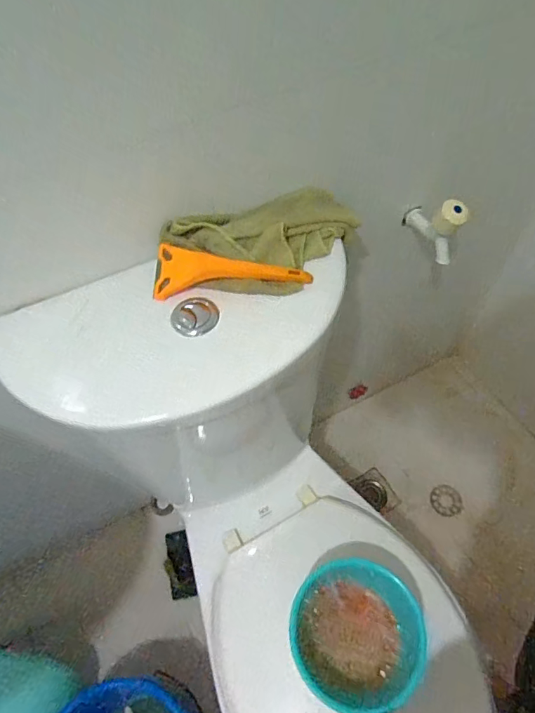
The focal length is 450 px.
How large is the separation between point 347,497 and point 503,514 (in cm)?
51.5

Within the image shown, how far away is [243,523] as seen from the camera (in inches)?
28.72

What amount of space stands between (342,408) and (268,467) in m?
0.377

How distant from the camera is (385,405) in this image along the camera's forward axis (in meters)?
1.098

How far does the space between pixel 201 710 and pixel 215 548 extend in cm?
41.3

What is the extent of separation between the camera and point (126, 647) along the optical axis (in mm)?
897

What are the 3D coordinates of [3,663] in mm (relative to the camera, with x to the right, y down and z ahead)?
(-469, 546, 806)

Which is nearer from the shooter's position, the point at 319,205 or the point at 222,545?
the point at 319,205

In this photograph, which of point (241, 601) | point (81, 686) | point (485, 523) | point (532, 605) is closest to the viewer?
point (241, 601)

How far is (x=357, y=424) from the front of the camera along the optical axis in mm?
1103

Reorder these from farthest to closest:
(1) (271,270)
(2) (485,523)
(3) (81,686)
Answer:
(2) (485,523)
(3) (81,686)
(1) (271,270)

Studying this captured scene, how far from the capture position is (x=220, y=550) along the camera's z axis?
0.714 m

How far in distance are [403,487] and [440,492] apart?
85 millimetres

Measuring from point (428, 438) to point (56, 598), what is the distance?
0.875 meters

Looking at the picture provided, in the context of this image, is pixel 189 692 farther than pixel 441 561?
No

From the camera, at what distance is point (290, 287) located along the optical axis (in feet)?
1.542

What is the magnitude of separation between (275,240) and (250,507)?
45.6 cm

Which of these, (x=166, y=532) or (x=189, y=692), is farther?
(x=166, y=532)

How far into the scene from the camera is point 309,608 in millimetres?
594

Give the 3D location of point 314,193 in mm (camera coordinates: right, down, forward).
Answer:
(52, -182, 504)

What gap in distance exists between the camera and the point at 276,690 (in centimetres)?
58.7

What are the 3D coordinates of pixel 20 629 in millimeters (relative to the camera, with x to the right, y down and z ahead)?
(-461, 508, 844)

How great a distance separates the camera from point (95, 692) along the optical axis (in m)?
0.841
